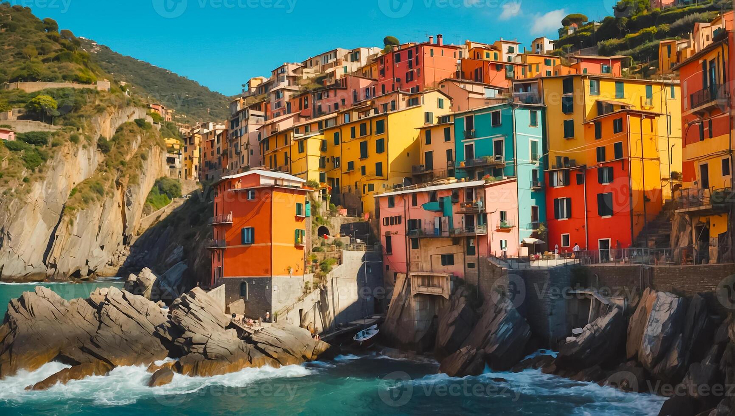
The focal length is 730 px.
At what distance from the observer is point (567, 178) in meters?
57.1

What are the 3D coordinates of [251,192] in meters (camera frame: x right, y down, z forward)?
(-9.21, -1.19, 57.94)

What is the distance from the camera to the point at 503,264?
51.4 metres

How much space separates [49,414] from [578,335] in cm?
3111

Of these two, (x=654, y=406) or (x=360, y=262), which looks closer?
(x=654, y=406)

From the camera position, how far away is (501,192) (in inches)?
2199

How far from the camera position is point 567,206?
186 feet

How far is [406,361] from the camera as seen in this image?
51.1 meters

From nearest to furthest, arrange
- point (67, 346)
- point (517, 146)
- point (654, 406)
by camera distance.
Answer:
point (654, 406), point (67, 346), point (517, 146)

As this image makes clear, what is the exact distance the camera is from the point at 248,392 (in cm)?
4416

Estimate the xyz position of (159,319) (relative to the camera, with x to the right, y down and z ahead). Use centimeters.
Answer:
(-1479, 792, 5209)

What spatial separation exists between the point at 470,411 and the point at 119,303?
26.9 m

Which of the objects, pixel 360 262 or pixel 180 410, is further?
pixel 360 262

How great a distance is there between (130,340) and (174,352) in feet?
10.1

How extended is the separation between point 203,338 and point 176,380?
3.77m

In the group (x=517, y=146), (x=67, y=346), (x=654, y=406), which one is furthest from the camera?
(x=517, y=146)

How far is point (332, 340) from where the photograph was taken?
5516cm

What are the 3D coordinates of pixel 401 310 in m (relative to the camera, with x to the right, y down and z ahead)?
(2.56, 7.68, 54.94)

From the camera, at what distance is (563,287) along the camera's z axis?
4919cm

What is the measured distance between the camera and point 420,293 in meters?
55.3

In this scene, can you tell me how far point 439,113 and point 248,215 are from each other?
23417 mm

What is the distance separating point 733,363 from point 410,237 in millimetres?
29187

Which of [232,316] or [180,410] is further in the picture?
[232,316]
